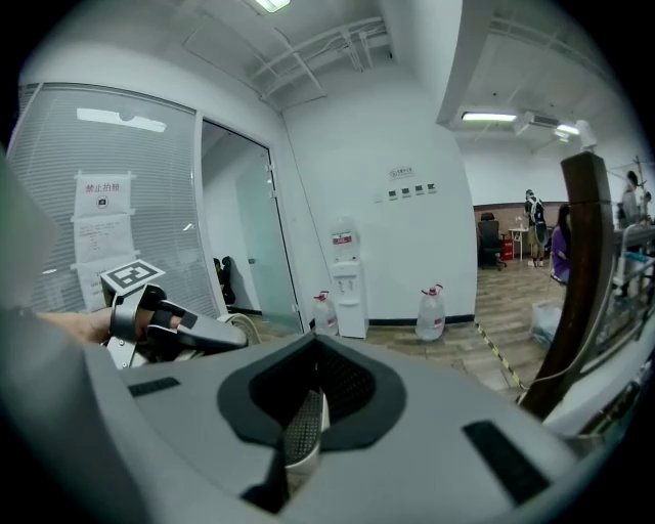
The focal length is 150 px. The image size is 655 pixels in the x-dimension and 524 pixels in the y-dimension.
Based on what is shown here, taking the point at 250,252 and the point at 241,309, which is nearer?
the point at 250,252

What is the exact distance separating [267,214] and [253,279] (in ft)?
3.241

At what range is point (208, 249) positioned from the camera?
2.734ft

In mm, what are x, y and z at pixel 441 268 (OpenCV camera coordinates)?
(1153, 62, 1292)

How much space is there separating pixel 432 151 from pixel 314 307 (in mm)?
1967

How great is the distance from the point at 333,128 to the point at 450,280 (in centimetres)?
204.3

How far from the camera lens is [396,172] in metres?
1.285

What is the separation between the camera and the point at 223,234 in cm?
235.0

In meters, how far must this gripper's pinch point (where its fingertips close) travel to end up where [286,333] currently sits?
1.984

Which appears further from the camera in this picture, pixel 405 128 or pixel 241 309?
pixel 241 309

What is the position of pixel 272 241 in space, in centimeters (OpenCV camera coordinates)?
(-57.3, -24.2, 169.9)

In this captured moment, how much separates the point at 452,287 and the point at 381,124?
5.918ft

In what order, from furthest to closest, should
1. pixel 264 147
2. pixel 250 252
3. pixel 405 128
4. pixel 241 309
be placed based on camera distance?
pixel 241 309, pixel 250 252, pixel 264 147, pixel 405 128

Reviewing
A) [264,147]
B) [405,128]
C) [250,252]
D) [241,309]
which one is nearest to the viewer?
[405,128]

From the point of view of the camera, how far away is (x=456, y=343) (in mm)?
1021

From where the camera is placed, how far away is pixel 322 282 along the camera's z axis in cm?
182.8

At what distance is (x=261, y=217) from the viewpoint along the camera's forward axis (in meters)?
1.732

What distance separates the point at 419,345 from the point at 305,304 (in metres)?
1.244

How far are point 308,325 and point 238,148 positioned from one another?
2624 mm

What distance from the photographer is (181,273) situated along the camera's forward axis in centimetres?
69.8

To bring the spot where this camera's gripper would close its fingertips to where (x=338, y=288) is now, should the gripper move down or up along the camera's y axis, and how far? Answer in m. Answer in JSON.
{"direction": "down", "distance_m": 0.199}

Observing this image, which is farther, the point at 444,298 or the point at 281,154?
the point at 281,154

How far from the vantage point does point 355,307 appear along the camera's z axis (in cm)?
145.6

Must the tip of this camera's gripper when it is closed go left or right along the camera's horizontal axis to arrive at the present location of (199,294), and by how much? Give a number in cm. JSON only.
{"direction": "left", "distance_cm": 74.1}

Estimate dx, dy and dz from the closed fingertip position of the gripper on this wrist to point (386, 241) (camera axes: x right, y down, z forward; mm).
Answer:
(635, -265, 1360)

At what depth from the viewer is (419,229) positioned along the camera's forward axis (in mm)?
1317

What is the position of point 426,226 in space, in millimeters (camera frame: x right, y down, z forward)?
(973, -337, 1285)
